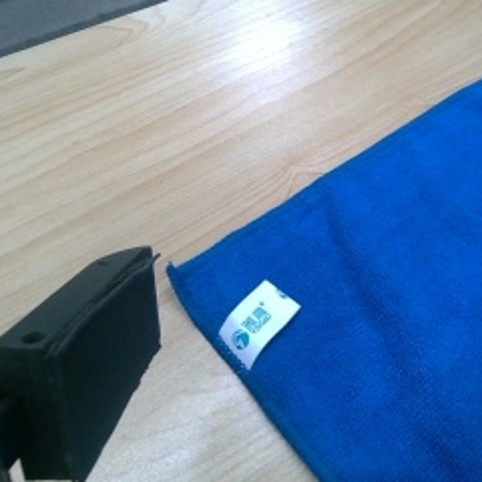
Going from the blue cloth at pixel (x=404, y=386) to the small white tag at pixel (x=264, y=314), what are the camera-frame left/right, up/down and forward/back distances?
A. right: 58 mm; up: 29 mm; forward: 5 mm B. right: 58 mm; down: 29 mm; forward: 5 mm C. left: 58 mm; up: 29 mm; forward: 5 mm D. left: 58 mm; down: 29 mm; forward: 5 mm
C
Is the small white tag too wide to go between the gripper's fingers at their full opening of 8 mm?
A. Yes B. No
A
